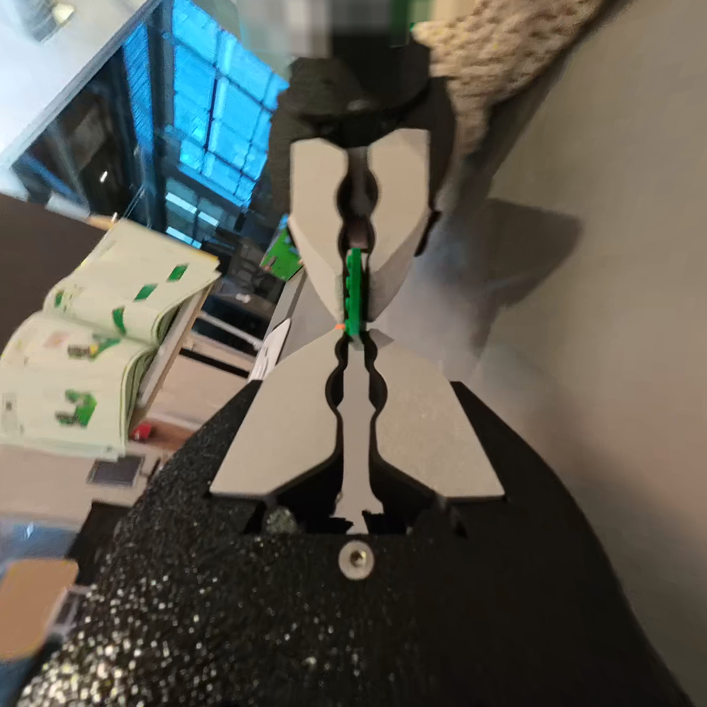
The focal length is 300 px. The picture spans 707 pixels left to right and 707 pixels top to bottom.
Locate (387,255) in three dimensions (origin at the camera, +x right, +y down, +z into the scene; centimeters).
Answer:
(1.4, -4.1, 12.5)

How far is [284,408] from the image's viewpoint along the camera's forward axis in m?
0.085

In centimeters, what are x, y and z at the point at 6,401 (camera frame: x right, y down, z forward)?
(-47.3, 6.5, 40.5)

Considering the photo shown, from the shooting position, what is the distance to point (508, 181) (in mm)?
196

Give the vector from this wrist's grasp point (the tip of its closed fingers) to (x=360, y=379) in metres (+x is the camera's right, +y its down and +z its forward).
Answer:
(0.005, 0.032, 0.111)

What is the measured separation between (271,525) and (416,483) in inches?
1.23

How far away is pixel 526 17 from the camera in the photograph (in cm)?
17.6

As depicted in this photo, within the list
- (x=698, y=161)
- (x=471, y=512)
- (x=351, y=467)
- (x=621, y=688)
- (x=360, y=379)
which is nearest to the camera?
(x=621, y=688)

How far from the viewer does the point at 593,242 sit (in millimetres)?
131

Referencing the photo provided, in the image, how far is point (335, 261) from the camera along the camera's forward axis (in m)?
0.128

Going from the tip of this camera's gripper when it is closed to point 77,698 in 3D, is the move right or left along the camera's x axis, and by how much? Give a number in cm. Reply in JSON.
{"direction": "left", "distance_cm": 3.5}

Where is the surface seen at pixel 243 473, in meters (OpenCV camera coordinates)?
(-0.025, 0.027, 0.067)

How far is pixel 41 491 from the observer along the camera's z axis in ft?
9.080

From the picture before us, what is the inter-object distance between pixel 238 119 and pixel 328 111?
5.582 m

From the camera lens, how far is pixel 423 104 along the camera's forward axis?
142mm

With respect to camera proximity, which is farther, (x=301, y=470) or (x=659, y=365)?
(x=659, y=365)

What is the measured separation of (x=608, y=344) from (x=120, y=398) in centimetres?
50.6

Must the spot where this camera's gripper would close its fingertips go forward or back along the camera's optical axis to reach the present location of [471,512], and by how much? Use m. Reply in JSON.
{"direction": "back", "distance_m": 0.083}

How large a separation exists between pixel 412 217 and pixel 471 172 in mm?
155

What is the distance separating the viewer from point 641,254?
0.373ft

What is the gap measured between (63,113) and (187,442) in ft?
15.741

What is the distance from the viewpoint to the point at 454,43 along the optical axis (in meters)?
0.190

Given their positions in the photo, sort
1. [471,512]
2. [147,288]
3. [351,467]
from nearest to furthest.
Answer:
[471,512] → [351,467] → [147,288]

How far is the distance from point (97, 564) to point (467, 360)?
3.010 metres

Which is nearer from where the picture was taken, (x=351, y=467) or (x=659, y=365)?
(x=659, y=365)

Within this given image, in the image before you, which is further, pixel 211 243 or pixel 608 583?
pixel 211 243

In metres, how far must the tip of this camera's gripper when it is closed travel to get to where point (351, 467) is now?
0.115
